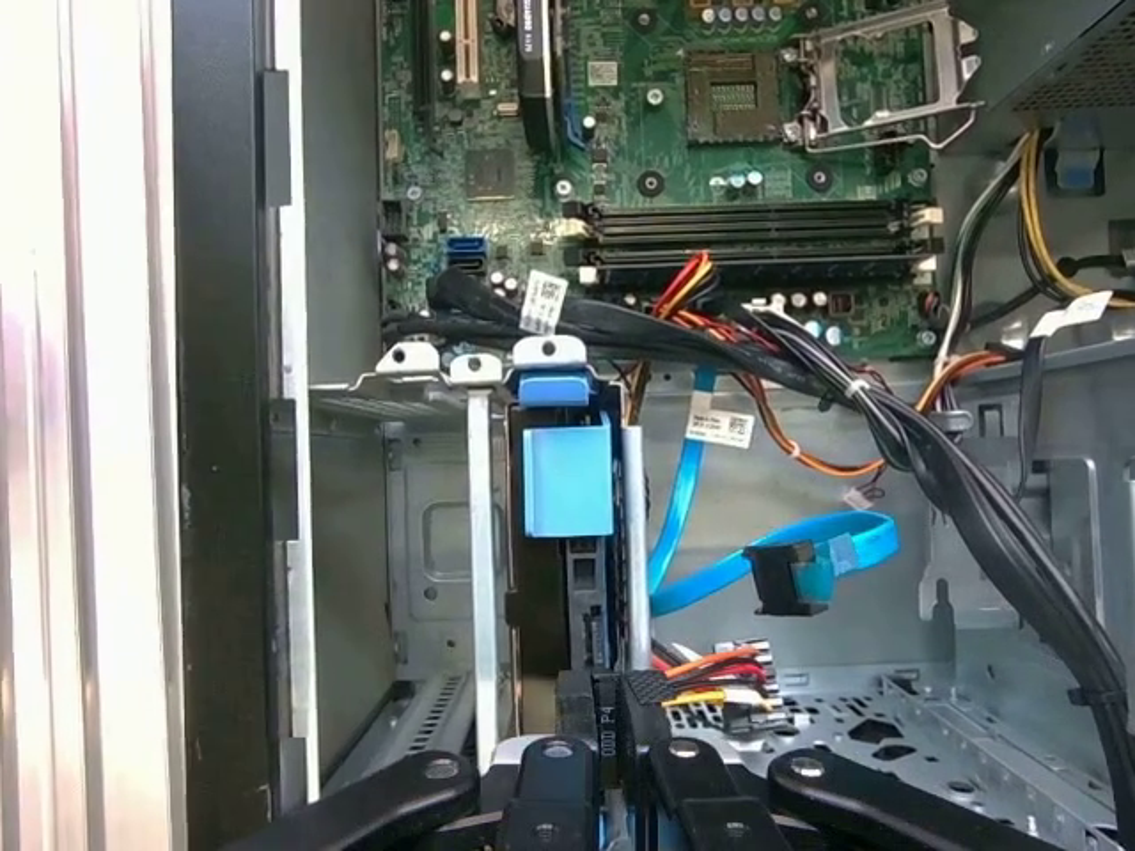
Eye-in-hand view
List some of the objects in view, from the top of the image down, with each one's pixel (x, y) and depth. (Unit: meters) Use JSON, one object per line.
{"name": "black RAM slot", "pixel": [424, 71], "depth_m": 0.307}
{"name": "green motherboard", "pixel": [662, 105], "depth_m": 0.314}
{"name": "metal CPU socket bracket", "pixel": [821, 126], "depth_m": 0.308}
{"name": "black RAM slot", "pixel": [596, 215], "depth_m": 0.300}
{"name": "black RAM slot", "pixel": [882, 218], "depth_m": 0.303}
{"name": "black RAM slot", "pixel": [882, 224], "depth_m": 0.303}
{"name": "black RAM slot", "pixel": [710, 234], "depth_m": 0.303}
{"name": "black cable bundle", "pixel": [1006, 545], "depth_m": 0.201}

